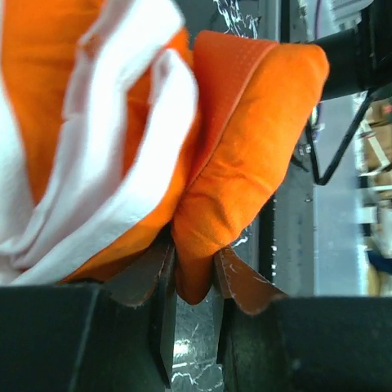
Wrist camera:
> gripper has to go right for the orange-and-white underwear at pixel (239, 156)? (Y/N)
Y
